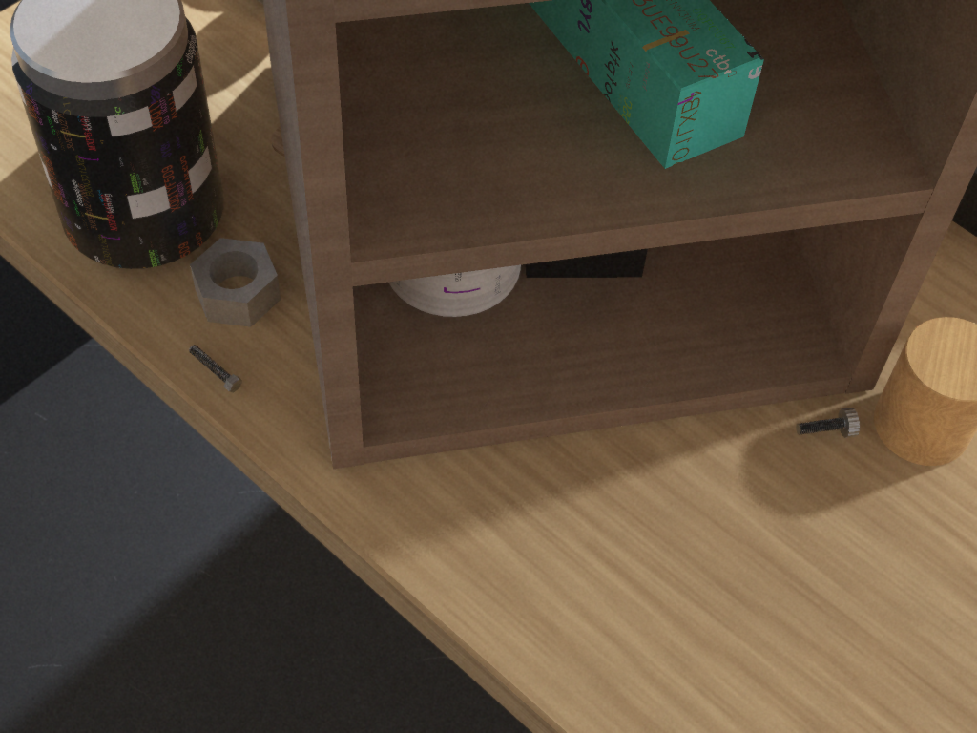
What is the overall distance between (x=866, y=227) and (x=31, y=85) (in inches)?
15.17

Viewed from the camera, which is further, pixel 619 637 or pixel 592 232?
pixel 619 637

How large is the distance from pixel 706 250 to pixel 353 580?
0.76 meters

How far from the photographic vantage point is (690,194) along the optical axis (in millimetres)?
584

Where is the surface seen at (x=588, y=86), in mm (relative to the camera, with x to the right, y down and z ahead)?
(43, -120, 617)

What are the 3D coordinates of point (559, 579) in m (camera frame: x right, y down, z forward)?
(0.032, 0.097, 0.654)

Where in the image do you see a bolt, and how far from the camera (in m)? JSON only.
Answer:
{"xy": [217, 369], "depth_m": 0.705}

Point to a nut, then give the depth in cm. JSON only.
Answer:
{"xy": [235, 264], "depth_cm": 73.8}

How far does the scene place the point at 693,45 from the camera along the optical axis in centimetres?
56.8

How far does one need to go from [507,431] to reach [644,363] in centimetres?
7.7

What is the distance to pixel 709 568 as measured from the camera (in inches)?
25.98

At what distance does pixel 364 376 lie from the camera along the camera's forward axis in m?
0.69

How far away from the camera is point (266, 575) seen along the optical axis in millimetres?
1406

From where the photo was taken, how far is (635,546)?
665mm

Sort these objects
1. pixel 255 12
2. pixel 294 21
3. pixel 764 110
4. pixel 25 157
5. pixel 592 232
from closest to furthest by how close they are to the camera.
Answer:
pixel 294 21
pixel 592 232
pixel 764 110
pixel 25 157
pixel 255 12

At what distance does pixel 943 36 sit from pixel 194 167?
35.3 centimetres

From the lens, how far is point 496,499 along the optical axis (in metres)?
0.68

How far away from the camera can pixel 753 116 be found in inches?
24.02

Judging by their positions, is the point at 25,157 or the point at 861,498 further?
the point at 25,157
